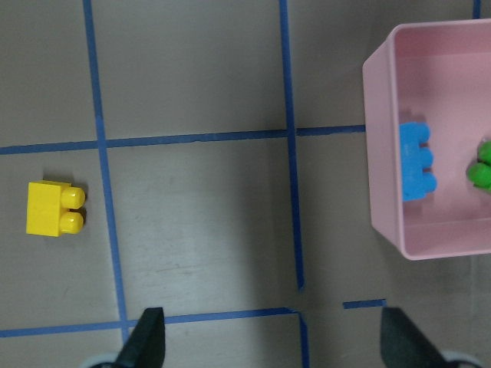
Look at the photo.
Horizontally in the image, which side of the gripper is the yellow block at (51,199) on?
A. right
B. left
B
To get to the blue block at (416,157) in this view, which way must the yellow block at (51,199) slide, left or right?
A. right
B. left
A
